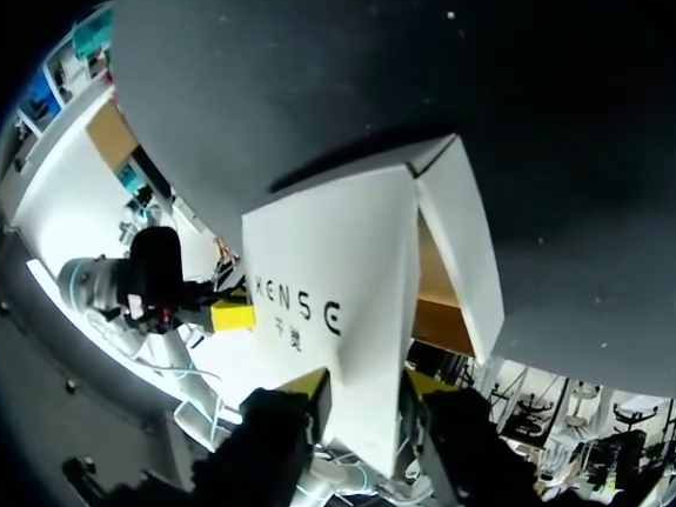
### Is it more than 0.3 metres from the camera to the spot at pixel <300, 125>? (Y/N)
N

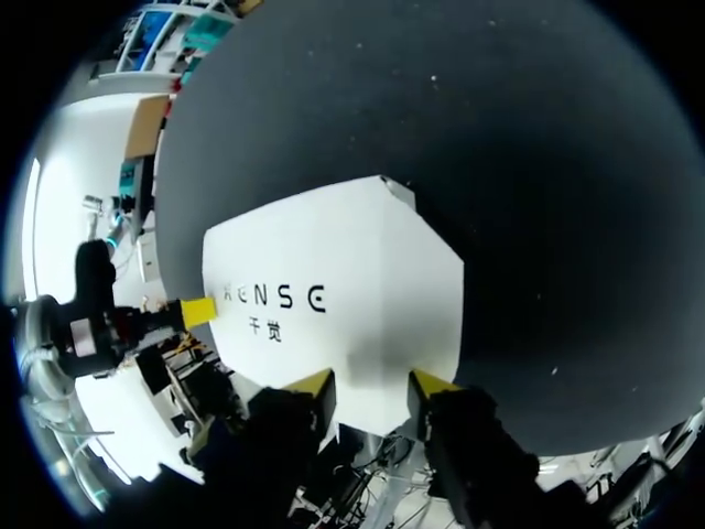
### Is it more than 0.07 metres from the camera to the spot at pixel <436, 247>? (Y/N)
Y

